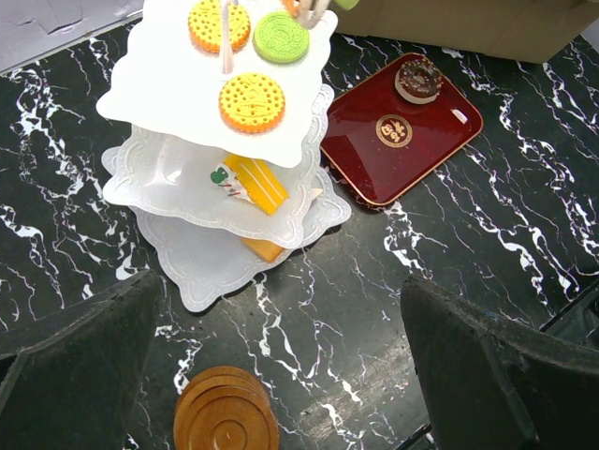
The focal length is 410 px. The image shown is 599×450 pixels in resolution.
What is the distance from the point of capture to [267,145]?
289 millimetres

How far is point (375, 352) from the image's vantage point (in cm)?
51.3

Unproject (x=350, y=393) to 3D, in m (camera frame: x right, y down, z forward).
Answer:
(0.062, 0.205, 0.494)

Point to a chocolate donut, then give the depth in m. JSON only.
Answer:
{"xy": [418, 80], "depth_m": 0.616}

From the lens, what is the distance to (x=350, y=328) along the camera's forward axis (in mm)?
517

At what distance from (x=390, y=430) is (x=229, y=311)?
0.795ft

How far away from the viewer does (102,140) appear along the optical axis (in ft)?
1.794

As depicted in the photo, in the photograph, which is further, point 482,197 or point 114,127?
point 482,197

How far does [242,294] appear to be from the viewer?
20.11 inches

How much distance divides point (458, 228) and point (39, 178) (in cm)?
57.4

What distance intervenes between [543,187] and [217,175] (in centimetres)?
50.5

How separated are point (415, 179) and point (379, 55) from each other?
0.716 ft

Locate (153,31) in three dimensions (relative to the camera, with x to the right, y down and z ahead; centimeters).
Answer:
(-11.0, -14.6, 30.1)

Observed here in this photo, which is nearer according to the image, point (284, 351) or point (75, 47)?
point (284, 351)

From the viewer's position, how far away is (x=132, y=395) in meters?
0.122

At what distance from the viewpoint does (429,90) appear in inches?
23.93

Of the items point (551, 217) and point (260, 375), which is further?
point (551, 217)

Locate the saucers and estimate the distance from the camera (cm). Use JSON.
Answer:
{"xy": [226, 417], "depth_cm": 43.5}

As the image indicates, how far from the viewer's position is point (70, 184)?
0.522m
